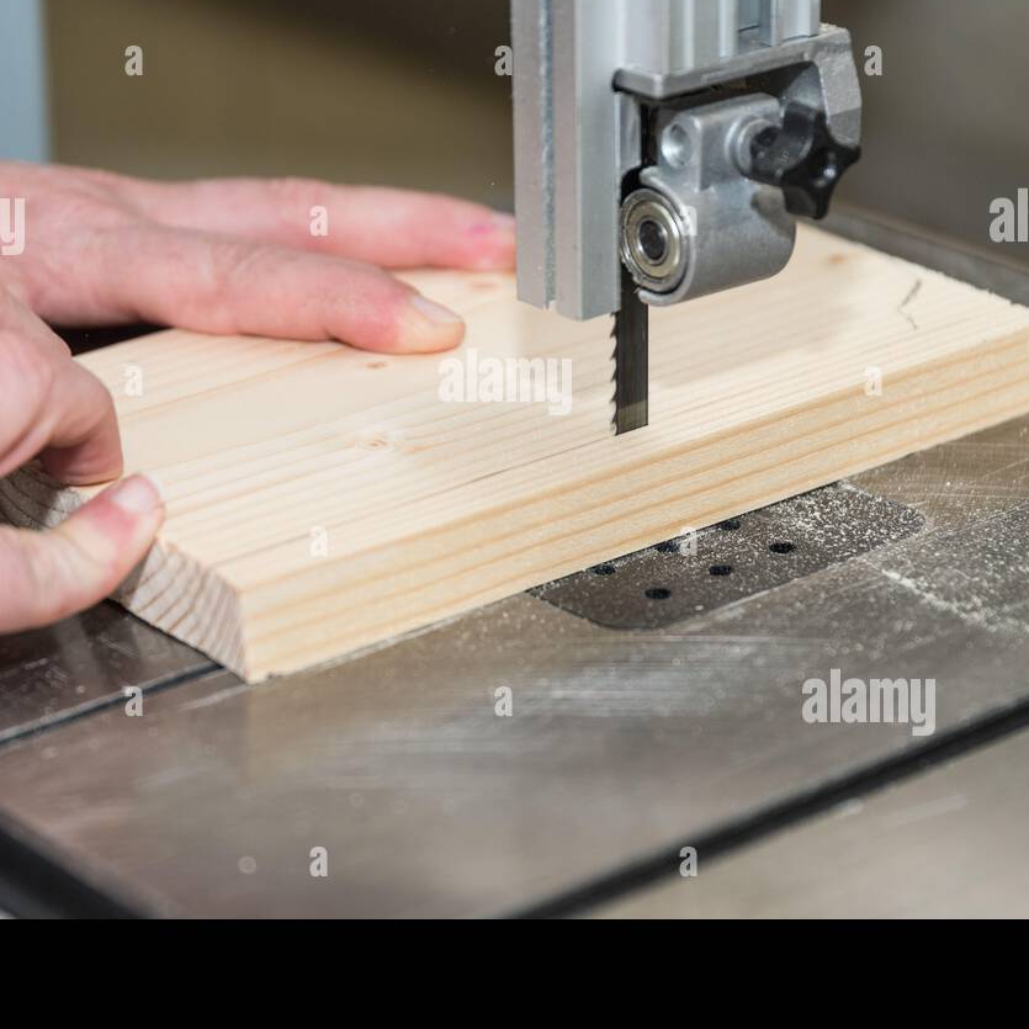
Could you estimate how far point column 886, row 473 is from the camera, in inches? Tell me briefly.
About 39.7 inches from the camera.
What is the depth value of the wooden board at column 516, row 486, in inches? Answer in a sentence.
The depth is 36.8 inches.
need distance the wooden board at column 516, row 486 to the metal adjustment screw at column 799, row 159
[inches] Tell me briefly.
About 5.4 inches apart.
